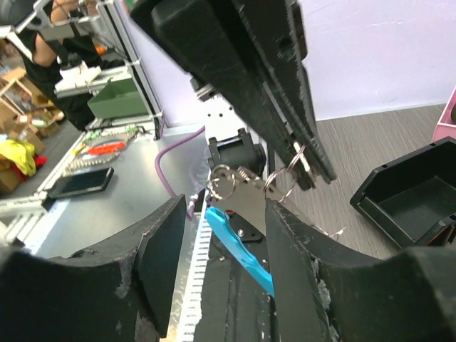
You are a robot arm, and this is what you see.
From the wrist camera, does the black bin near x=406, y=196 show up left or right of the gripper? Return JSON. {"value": "right"}
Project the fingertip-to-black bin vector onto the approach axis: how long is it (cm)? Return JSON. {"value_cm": 18.0}
